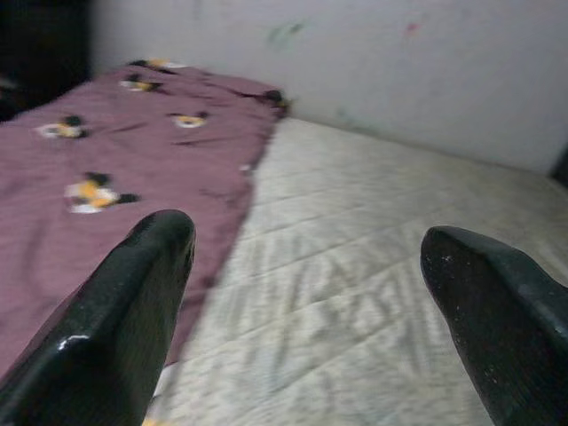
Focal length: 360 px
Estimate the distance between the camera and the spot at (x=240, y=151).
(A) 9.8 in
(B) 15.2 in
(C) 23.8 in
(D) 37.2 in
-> D
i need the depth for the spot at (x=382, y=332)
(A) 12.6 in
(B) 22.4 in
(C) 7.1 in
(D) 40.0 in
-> B
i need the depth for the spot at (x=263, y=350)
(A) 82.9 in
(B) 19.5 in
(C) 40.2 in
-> B
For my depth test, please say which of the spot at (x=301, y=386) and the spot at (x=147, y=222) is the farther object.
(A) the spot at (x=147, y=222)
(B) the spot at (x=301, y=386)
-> B
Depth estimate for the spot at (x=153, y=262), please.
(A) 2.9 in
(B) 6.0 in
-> A
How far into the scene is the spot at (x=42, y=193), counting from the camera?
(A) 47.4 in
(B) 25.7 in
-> B
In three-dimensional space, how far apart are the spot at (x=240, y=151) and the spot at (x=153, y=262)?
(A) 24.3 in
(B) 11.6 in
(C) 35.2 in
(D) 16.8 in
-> C
